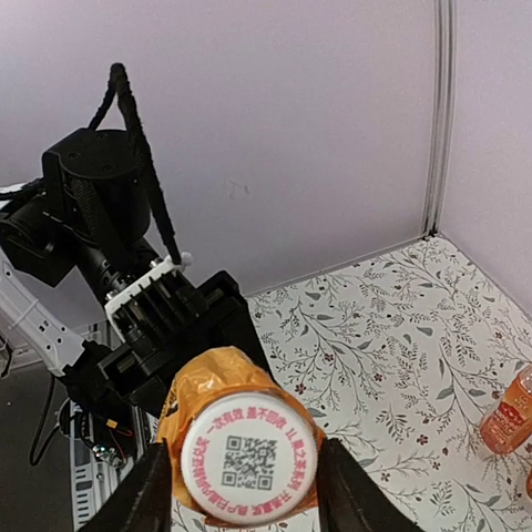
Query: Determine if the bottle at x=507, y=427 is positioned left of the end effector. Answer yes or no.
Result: No
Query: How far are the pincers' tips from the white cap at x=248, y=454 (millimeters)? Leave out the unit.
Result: 18
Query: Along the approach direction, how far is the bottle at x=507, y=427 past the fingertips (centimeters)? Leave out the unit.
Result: 17.2
